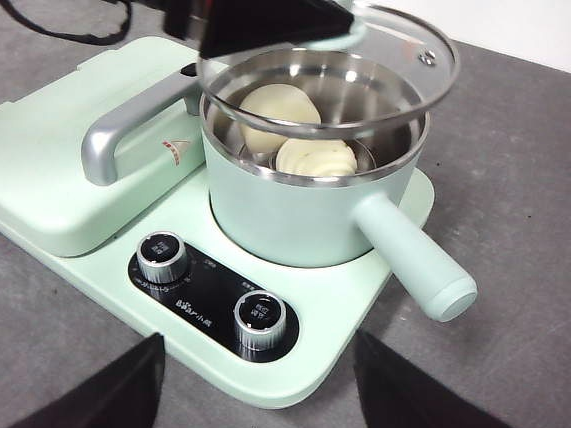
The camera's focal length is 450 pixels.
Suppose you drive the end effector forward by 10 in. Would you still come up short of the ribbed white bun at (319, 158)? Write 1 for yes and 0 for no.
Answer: 0
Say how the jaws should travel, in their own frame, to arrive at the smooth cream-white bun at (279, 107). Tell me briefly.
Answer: 0.6 in right, 1.6 in up and 9.6 in forward from the fingertips.
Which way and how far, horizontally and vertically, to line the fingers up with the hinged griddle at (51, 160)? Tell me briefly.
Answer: Move 6.3 in left and 0.1 in up.
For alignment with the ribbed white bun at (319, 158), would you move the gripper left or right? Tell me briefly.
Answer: My answer: right.
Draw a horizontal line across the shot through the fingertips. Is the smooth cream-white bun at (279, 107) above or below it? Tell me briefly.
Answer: The smooth cream-white bun at (279, 107) appears above the fingertips in the shot.
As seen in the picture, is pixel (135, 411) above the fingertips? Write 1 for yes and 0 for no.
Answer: 0.
